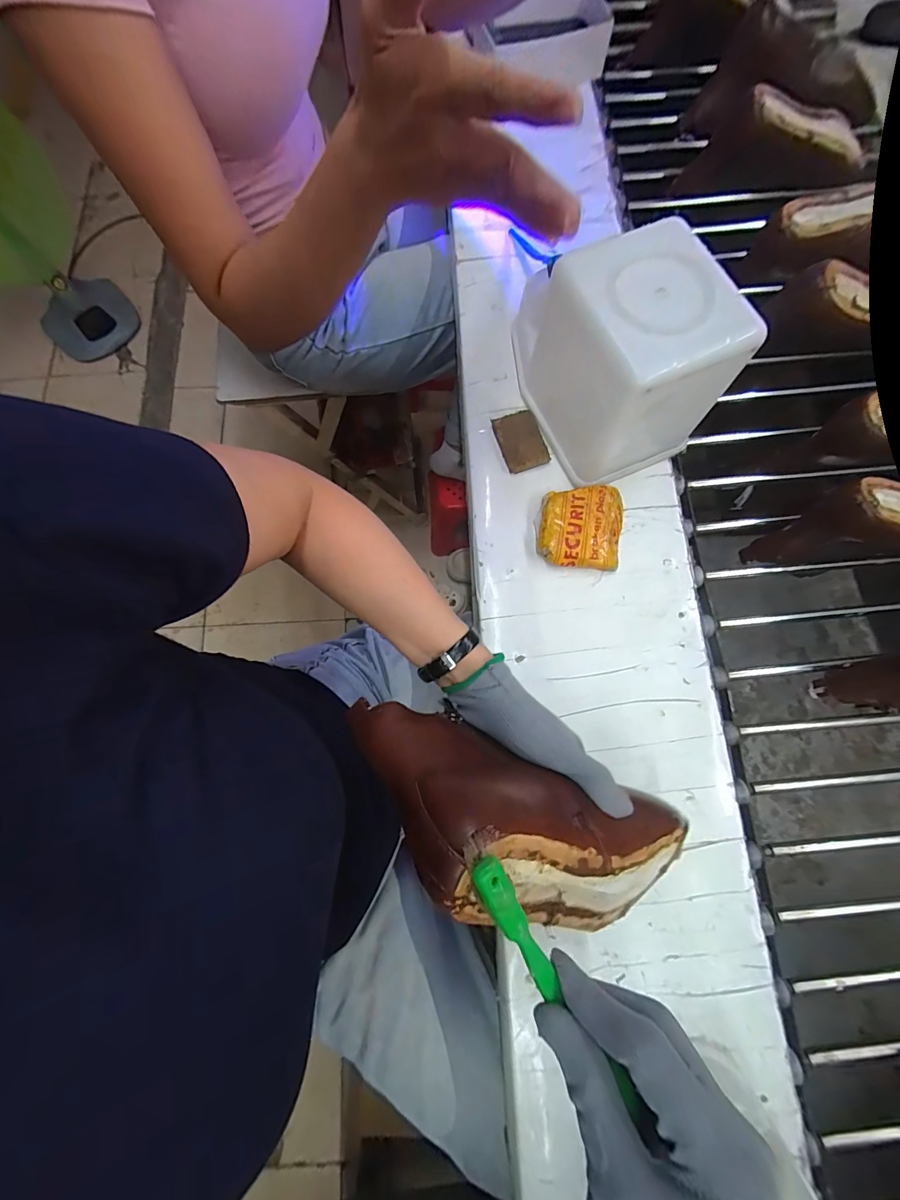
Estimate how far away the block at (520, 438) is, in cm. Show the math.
Edges: (510, 413), (531, 469)
True span ≈ 6.8 cm
Span in the image = √((531 − 510)² + (469 − 413)²) = 60 px
Focal length ≈ 440 px
Depth = focal length × true span ÷ span in the image = 440 × 6.8 ÷ 60 = 49.9 cm
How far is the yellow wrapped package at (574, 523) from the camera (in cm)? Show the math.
Edges: (599, 484), (599, 571)
True span ≈ 9.4 cm
Span in the image = 571 − 484 = 87 px
Depth = focal length × true span ÷ span in the image = 440 × 9.4 ÷ 87 = 47.5 cm
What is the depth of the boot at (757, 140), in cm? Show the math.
Edges: (674, 179), (863, 169)
True span ≈ 26.3 cm
Span in the image = √((863 − 674)² + (179 − 169)²) = 189 px
Depth = focal length × true span ÷ span in the image = 440 × 26.3 ÷ 189 = 61.2 cm
